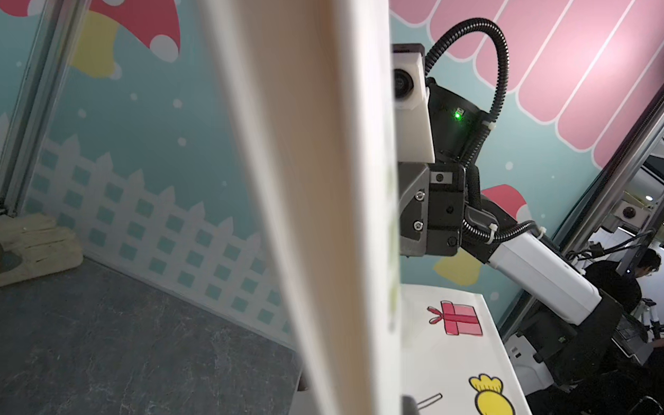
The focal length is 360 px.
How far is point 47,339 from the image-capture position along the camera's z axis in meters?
0.540

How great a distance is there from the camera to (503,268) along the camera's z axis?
1.220 ft

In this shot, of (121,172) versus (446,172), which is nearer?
(446,172)

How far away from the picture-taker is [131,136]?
72.4cm

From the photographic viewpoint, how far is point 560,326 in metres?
0.410

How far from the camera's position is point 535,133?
25.52 inches

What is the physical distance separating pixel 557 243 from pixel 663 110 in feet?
1.004

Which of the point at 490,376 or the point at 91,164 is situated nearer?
the point at 490,376

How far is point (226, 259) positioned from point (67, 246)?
256mm

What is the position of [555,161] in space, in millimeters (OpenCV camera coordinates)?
(452, -87, 659)

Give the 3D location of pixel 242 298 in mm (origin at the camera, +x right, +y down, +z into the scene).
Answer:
(-186, 186, 803)

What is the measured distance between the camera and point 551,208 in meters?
0.684

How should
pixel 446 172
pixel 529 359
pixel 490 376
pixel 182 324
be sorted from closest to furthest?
1. pixel 490 376
2. pixel 446 172
3. pixel 529 359
4. pixel 182 324

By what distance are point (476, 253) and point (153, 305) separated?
22.81 inches

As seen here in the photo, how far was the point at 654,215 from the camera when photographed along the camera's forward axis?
1.766 ft

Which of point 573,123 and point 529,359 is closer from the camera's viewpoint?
point 529,359

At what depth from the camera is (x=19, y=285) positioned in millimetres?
596

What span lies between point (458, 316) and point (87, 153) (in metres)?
0.766

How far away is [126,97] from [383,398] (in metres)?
0.769

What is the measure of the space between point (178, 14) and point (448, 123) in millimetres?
555

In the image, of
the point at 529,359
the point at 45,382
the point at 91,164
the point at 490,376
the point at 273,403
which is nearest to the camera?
the point at 490,376

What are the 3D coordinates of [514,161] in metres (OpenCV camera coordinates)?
(0.367, -0.087, 0.664)

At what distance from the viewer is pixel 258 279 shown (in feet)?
2.589
